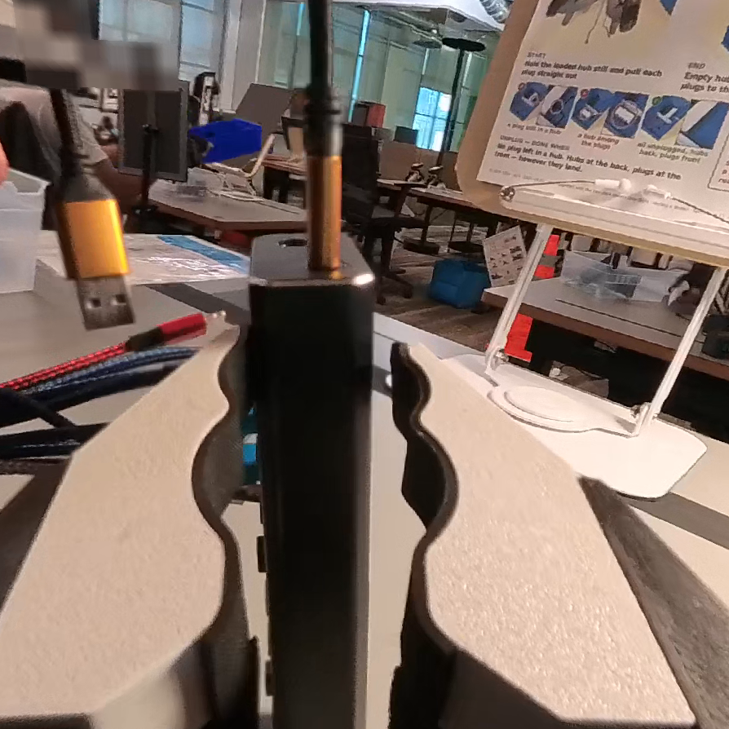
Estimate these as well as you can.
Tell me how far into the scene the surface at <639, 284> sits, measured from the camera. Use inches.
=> 83.1 inches
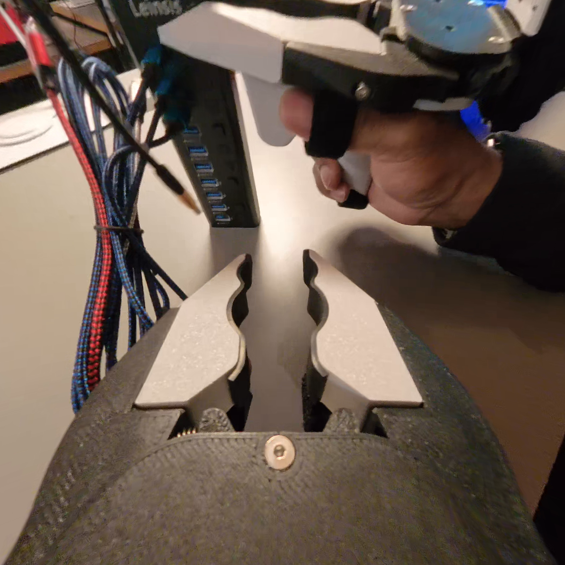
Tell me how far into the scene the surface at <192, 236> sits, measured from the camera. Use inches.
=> 9.6 inches
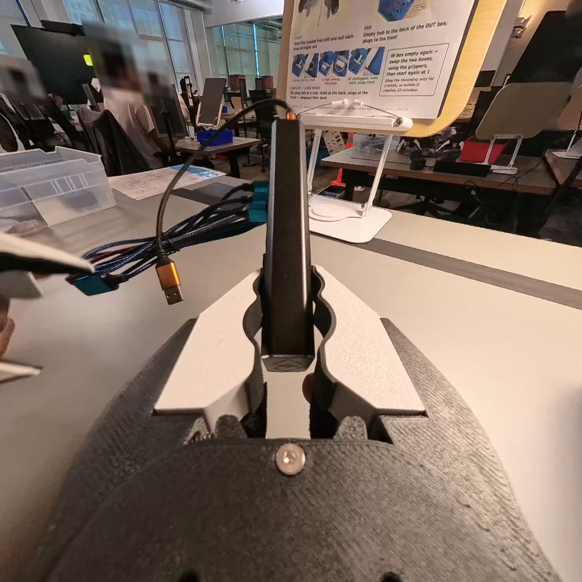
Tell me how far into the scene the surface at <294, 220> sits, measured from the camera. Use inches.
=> 5.3 inches
